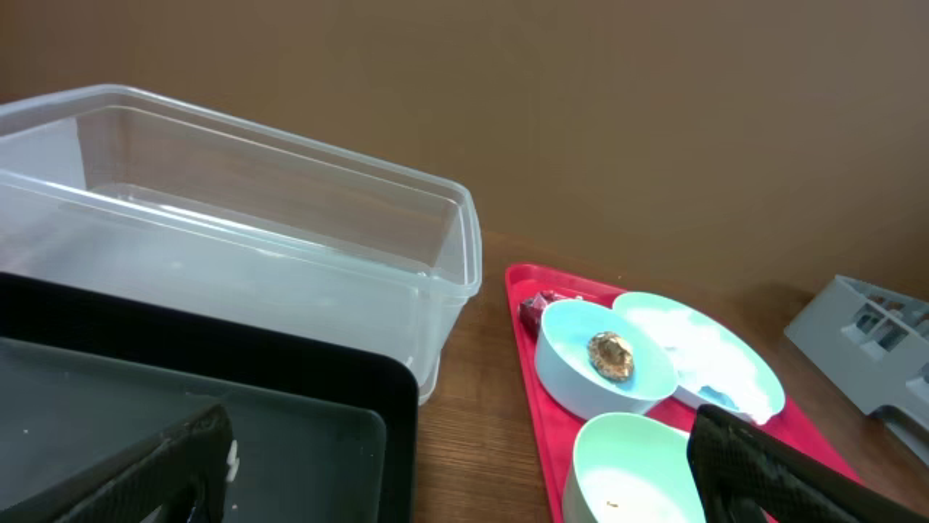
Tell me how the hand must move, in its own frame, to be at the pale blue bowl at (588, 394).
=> right by 9.2 cm; down by 16.9 cm; forward by 20.0 cm
